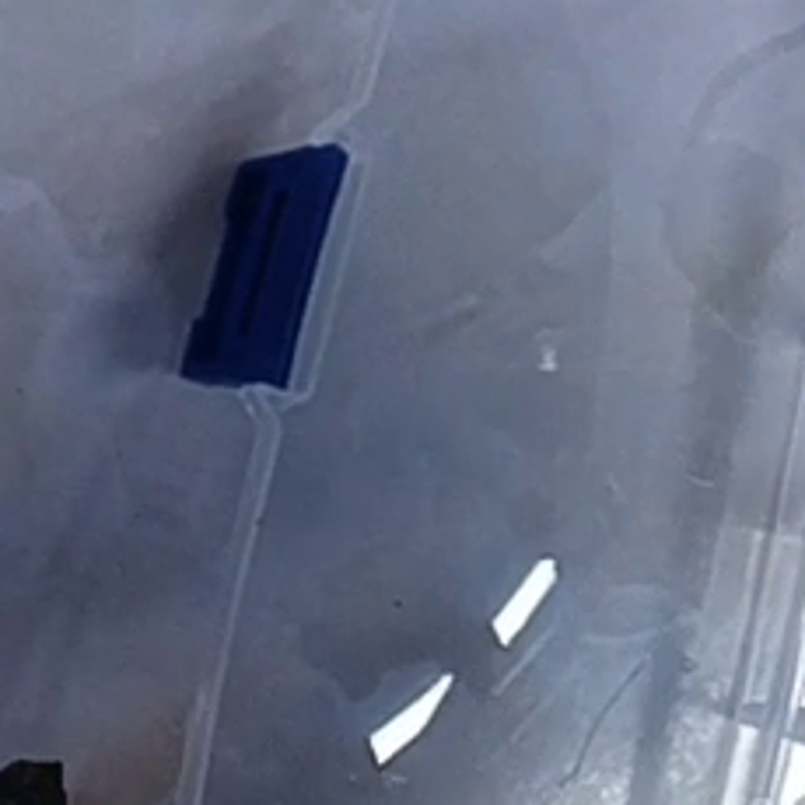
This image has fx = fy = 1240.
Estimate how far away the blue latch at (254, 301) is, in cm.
12.9
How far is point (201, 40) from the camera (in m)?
0.14
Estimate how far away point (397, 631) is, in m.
0.13
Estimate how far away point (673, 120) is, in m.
0.16
